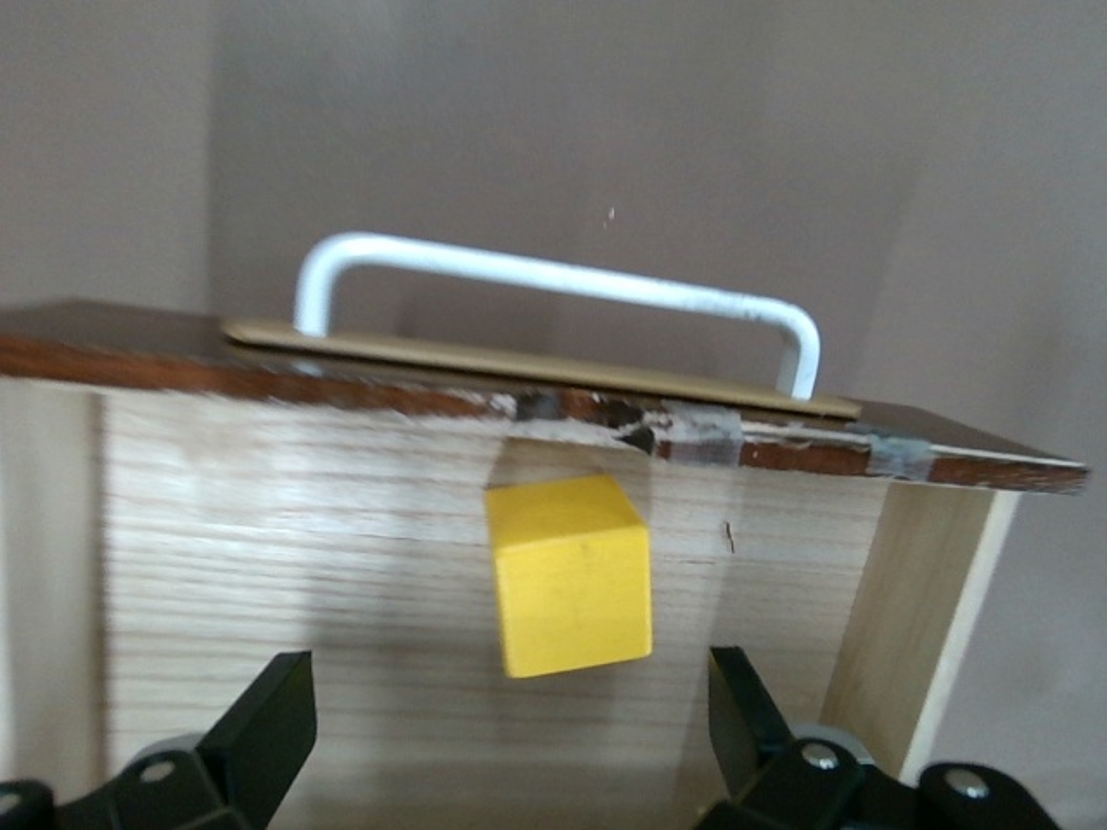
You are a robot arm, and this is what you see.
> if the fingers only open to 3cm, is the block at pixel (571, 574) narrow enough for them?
no
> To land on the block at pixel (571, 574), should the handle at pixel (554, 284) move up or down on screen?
down
